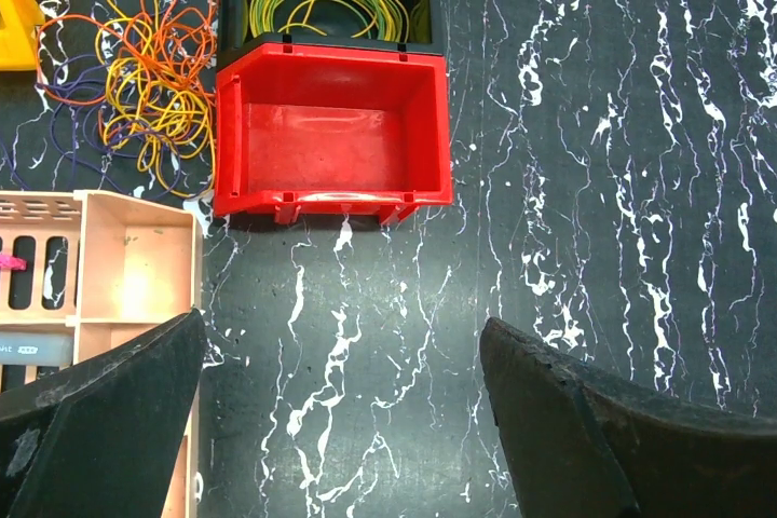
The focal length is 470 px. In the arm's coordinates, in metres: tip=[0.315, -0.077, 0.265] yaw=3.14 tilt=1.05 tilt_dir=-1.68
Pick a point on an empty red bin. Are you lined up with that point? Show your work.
Empty red bin: pixel (329, 199)
Where the gripper would land if it went straight down: (289, 331)
Gap right in the image ~ 0.022 m
Gap up in the image ~ 0.093 m
Image right, in the arm's axes = (cos(yaw), sin(yaw)) = (cos(3.14), sin(3.14)) = (-1.000, 0.002)
Image up, in the arm's axes = (-sin(yaw), cos(yaw)) = (-0.002, -1.000)
Move = gap right * image right + gap up * image up = 0.022 * (-1.000, 0.002) + 0.093 * (-0.002, -1.000) = (-0.022, -0.093) m
Target = tip + move = (0.315, -0.077) + (-0.022, -0.093) = (0.293, -0.170) m
Distance to move = sqrt((-0.022)**2 + (-0.093)**2) = 0.096 m
Lined up (within 0.02 m)? 0.096 >= 0.02, so no
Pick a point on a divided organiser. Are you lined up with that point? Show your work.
Divided organiser: pixel (135, 260)
Where the gripper would land if it went straight down: (289, 331)
Gap right in the image ~ -0.125 m
Gap up in the image ~ 0.057 m
Image right, in the arm's axes = (cos(yaw), sin(yaw)) = (cos(3.14), sin(3.14)) = (-1.000, 0.002)
Image up, in the arm's axes = (-sin(yaw), cos(yaw)) = (-0.002, -1.000)
Move = gap right * image right + gap up * image up = -0.125 * (-1.000, 0.002) + 0.057 * (-0.002, -1.000) = (0.125, -0.057) m
Target = tip + move = (0.315, -0.077) + (0.125, -0.057) = (0.440, -0.134) m
Distance to move = sqrt(0.125**2 + (-0.057)**2) = 0.137 m
Lined up (within 0.02 m)? 0.137 >= 0.02, so no
